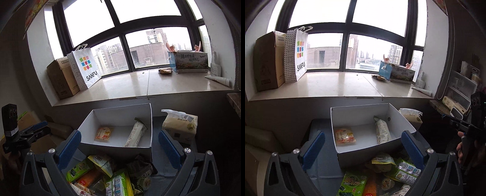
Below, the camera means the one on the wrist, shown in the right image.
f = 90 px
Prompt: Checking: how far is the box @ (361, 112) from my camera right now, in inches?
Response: 16.7

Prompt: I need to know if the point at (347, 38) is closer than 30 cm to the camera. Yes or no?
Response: No

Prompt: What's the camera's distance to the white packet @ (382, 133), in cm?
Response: 37.5

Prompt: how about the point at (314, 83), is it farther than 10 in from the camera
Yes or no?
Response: Yes

